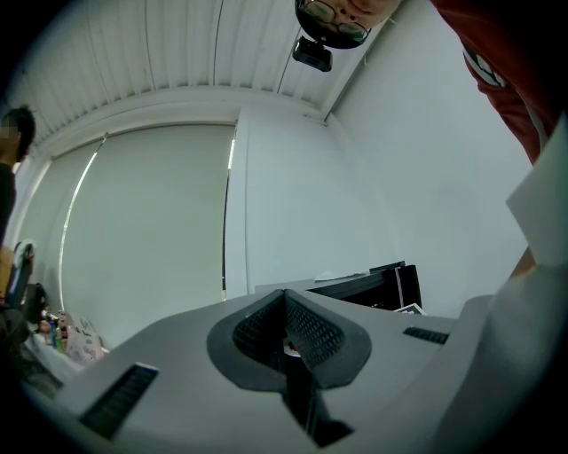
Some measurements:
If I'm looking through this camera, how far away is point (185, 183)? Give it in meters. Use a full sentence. Point (185, 183) lies at roughly 0.923 meters from the camera.
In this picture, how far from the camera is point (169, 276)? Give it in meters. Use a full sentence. Measured from the camera, point (169, 276) is 0.679 meters away.
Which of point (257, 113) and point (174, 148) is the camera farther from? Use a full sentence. In this photo, of point (257, 113) and point (174, 148), the more distant one is point (257, 113).
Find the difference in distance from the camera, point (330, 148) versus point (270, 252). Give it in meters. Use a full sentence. Along the optical axis, point (330, 148) lies beyond point (270, 252) by 0.617 meters.
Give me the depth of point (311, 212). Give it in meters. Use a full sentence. Relative to the camera, point (311, 212) sits at a depth of 0.929 meters.
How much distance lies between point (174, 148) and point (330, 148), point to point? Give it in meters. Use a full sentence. The distance from point (174, 148) to point (330, 148) is 1.662 meters.
